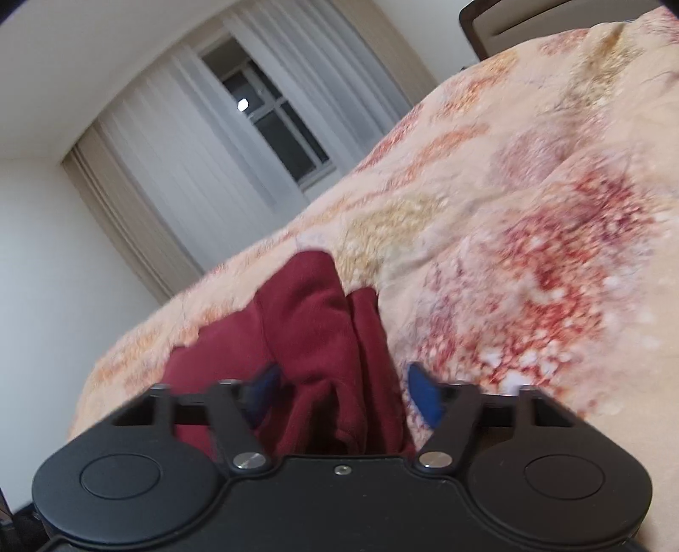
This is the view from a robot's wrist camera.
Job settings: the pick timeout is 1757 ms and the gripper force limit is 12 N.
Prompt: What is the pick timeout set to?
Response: 1757 ms

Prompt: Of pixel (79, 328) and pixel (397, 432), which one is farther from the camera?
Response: pixel (79, 328)

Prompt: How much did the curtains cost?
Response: The photo can't show that.

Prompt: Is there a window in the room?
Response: Yes, there is.

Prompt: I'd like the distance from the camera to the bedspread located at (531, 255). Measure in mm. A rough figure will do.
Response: 157 millimeters

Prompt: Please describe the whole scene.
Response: A black gripper with two blue-tipped fingers reaches toward a dark red cloth lying on a bed. The bed has a peach cover with a red and tan pattern. Behind it are a white wall and a window with pale curtains, and the view is tilted.

